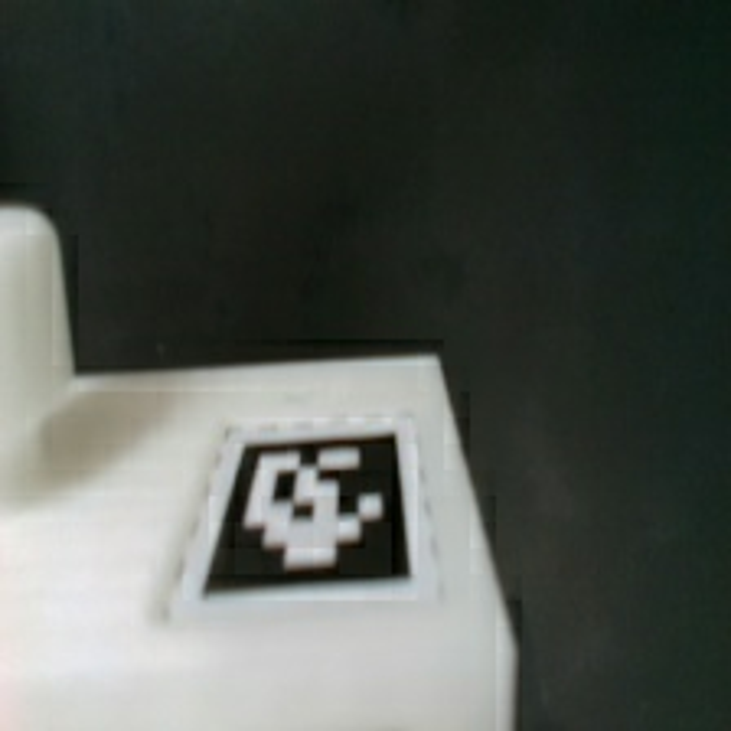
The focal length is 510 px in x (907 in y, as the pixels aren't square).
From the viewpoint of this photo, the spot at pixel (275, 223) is 5.0 inches away.
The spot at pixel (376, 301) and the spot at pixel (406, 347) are 0.4 inches apart.
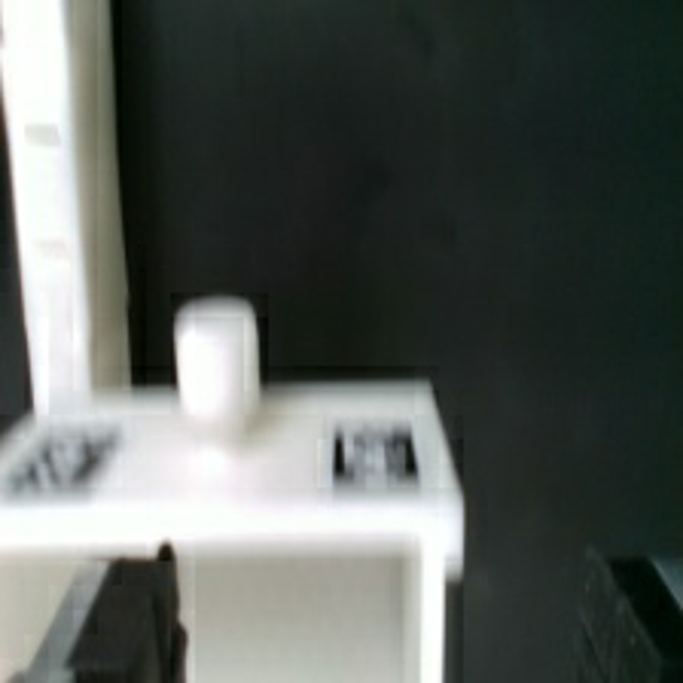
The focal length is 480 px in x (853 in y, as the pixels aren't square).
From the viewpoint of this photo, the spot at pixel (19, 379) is 7.6 inches away.
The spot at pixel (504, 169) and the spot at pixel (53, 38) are 6.0 inches apart.
